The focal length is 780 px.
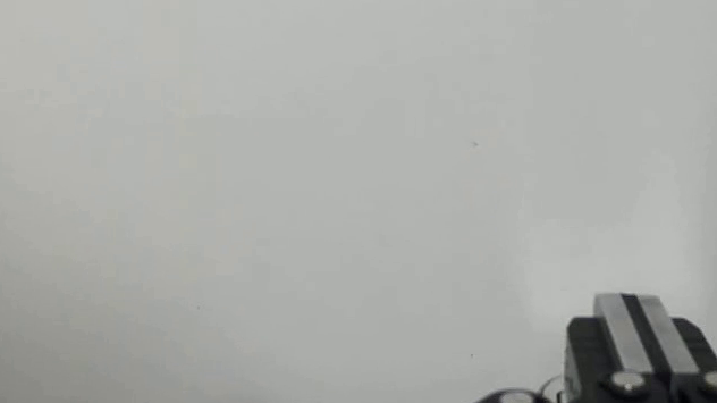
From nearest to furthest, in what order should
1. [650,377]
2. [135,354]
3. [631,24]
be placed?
1. [650,377]
2. [631,24]
3. [135,354]

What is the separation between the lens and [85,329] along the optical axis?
14.27 inches

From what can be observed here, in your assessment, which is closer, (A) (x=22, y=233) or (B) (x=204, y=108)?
(B) (x=204, y=108)

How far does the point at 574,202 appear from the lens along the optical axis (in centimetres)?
30.1

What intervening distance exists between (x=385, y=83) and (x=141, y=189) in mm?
111

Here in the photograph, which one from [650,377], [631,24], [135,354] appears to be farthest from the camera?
[135,354]

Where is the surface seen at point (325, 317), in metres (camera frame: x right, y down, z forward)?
(-0.014, 0.050, 0.339)

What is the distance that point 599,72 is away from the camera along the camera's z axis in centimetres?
28.3

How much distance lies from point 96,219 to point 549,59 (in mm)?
196

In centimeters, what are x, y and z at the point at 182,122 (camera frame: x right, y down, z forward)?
(-6.7, -3.0, 32.0)

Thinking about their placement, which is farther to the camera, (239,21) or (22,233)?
(22,233)

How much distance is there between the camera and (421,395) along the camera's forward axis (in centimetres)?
34.4

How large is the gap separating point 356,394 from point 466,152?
0.406ft

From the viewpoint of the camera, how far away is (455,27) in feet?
0.94

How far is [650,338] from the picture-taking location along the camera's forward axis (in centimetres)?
14.0

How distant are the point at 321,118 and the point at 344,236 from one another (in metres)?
0.05

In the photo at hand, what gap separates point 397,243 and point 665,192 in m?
0.11

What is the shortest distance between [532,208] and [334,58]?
9.6 cm

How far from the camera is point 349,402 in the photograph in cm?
35.2

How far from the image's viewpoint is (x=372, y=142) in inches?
12.14

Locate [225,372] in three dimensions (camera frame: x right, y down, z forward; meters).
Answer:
(-0.059, 0.077, 0.358)

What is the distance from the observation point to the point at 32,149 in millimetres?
336

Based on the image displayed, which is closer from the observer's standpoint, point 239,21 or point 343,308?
point 239,21
